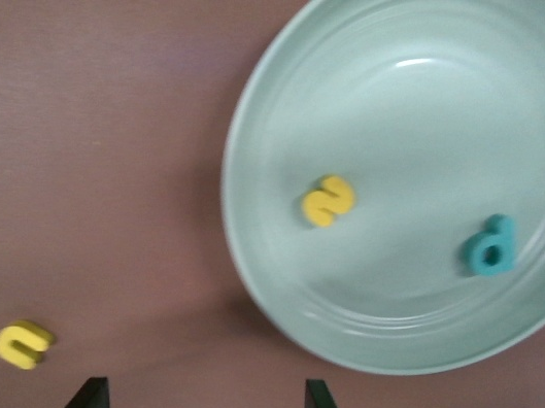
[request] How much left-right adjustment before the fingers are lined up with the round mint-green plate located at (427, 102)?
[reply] About 0.105 m to the right.
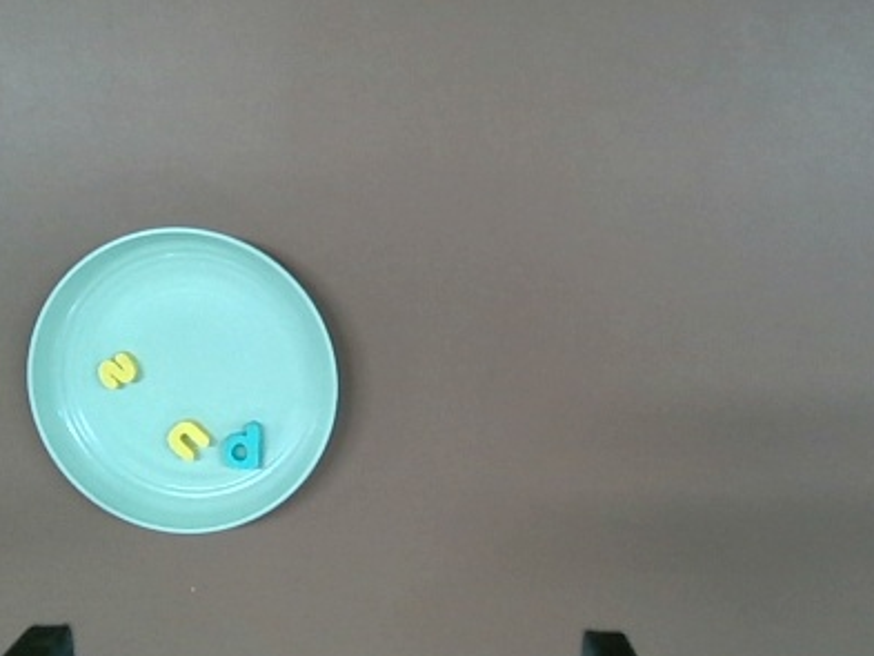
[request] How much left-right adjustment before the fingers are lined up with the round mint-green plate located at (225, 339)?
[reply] About 0.094 m to the left.
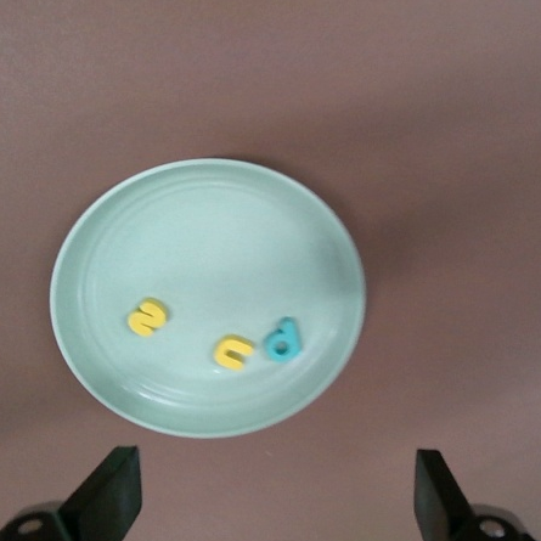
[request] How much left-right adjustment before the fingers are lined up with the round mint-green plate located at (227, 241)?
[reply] About 0.044 m to the left.
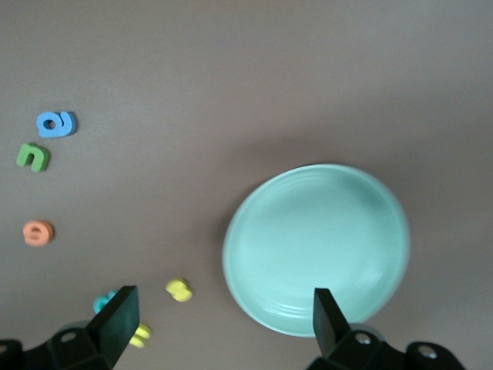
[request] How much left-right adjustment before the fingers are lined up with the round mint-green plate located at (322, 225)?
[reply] About 0.095 m to the right.
